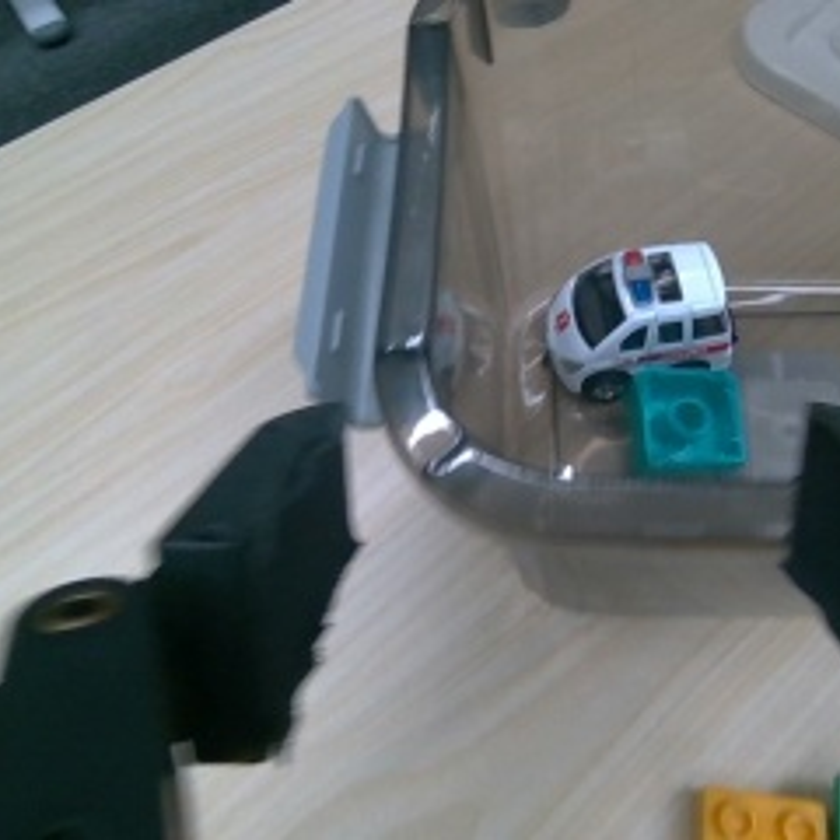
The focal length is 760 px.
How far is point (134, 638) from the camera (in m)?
0.062
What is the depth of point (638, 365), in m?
0.260
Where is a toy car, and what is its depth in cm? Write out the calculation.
Pixel: (638, 313)
Edge pixels: (546, 346), (724, 294)
Size in pixels = sqrt((724 - 546)^2 + (346 - 294)^2) = 185 px
Physical size ≈ 6.3 cm
Distance from the camera = focal length * physical size / size in pixels = 760 * 6.3 / 185 = 25.9 cm
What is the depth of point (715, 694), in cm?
22.9
